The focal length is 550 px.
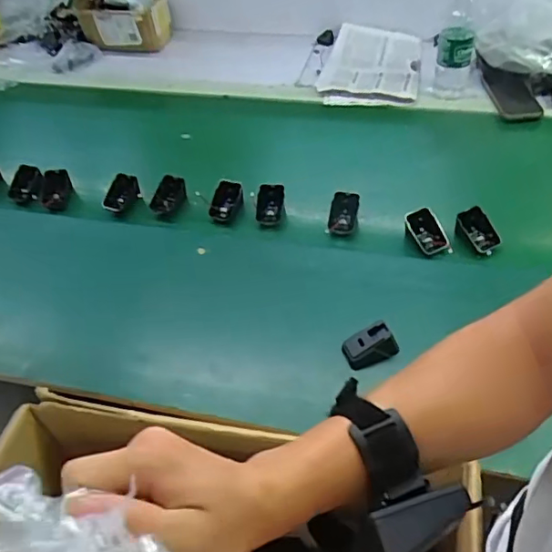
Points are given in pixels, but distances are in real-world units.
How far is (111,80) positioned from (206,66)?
0.700ft

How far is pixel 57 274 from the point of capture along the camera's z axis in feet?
3.089

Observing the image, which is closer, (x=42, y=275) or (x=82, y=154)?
(x=42, y=275)

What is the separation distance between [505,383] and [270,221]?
57.8cm

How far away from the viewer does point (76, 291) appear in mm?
925

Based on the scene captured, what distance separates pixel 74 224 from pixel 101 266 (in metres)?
0.090

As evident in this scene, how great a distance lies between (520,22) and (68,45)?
96.6 centimetres

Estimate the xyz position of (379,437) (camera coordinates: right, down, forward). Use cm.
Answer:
(6.3, 9.9, 33.7)

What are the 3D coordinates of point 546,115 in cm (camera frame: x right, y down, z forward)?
(51.8, -30.8, 103.8)

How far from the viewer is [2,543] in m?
0.243

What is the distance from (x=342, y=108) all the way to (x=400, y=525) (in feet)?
3.005

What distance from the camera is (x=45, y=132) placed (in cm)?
121.9

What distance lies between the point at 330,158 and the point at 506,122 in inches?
13.90

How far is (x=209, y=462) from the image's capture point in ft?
1.026

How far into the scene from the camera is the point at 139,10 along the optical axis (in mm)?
1173

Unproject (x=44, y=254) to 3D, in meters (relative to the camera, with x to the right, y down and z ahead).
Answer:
(-0.396, -0.037, 0.953)

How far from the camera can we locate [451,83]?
43.07 inches

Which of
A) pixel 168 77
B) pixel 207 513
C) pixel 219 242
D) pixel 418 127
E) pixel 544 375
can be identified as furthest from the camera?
pixel 168 77

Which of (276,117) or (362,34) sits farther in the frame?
(362,34)

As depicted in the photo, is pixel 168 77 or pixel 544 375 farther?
pixel 168 77

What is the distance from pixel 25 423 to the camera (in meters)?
0.660

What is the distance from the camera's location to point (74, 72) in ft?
4.139

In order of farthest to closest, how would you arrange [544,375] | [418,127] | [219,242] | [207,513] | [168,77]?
[168,77] → [418,127] → [219,242] → [544,375] → [207,513]
